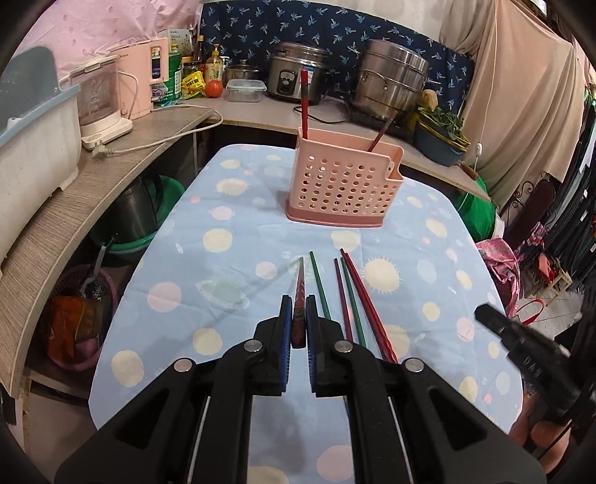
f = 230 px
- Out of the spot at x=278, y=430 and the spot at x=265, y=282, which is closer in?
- The spot at x=278, y=430.
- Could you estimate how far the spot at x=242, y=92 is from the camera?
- 684 mm.
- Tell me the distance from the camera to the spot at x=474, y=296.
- 337 mm.
